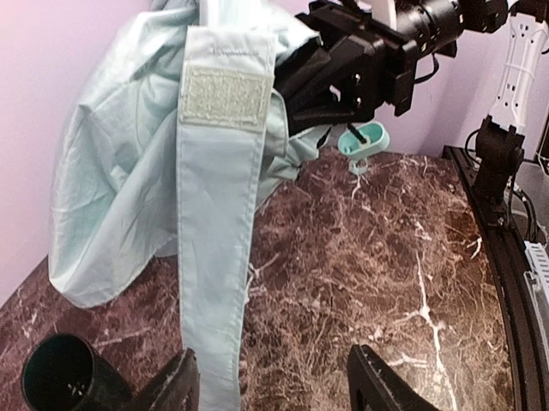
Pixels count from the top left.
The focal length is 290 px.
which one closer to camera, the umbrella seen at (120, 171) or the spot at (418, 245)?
umbrella seen at (120, 171)
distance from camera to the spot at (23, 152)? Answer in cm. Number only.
37.9
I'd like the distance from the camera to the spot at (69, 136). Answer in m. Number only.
0.096
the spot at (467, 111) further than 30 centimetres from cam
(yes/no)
Yes.
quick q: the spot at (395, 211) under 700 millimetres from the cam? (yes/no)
Yes.
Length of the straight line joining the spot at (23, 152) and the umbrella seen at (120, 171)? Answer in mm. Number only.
456
